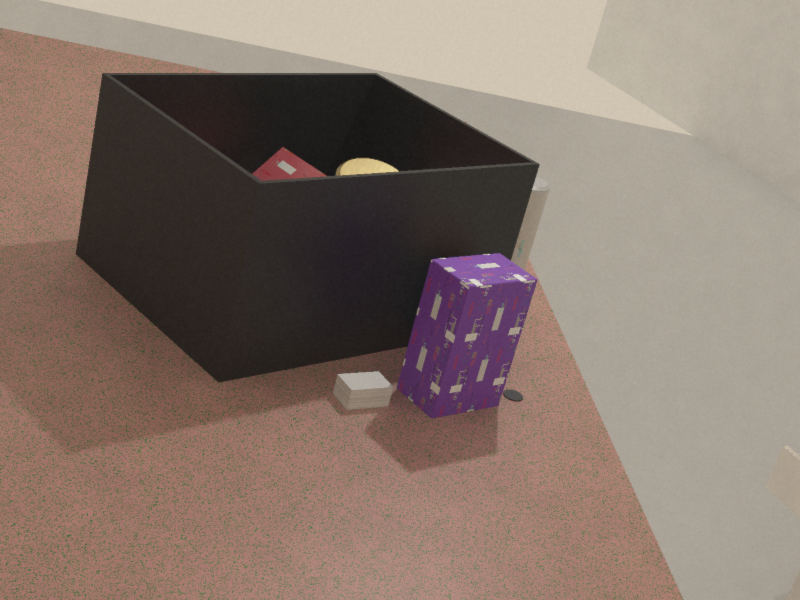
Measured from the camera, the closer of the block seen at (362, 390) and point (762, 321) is the block seen at (362, 390).
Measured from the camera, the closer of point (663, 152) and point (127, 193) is point (127, 193).
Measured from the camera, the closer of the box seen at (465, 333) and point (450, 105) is the box seen at (465, 333).
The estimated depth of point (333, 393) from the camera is 137 cm.
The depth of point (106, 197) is 145 cm.
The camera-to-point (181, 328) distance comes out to 137 cm.
